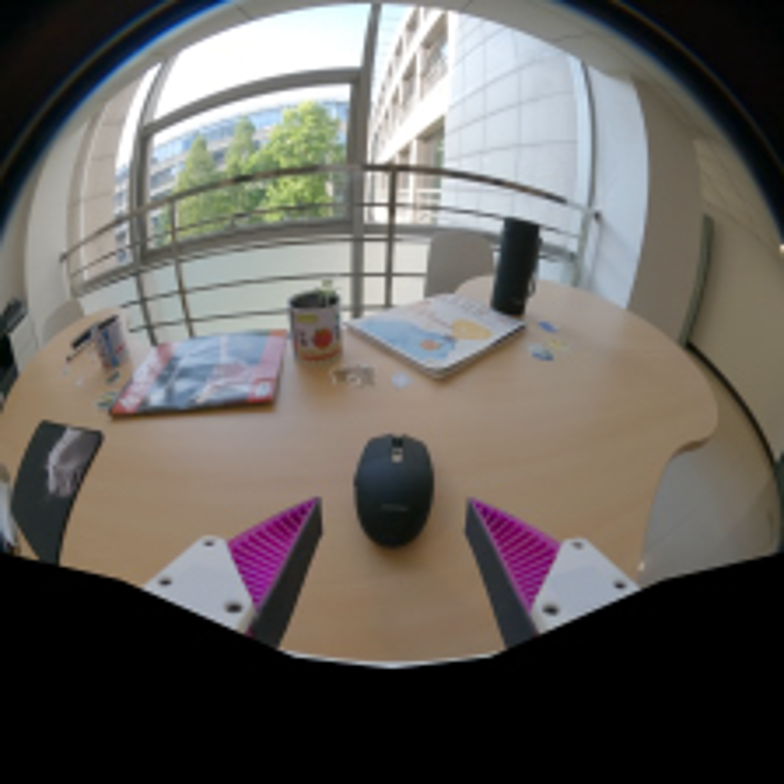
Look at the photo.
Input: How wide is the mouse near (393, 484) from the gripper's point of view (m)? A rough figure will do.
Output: 0.06 meters
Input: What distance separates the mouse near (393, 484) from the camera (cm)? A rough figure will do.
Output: 22 centimeters
